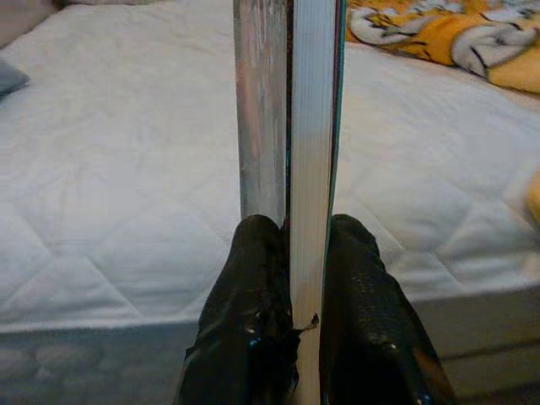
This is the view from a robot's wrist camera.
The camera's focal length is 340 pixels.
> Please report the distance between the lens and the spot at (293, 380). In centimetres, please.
6.8 cm.
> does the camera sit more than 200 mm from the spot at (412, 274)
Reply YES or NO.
YES.
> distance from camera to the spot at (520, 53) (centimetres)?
53.7 cm.
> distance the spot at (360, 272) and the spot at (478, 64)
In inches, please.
26.0 in.
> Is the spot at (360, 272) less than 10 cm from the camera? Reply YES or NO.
YES.
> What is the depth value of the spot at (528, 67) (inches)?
20.8 in.
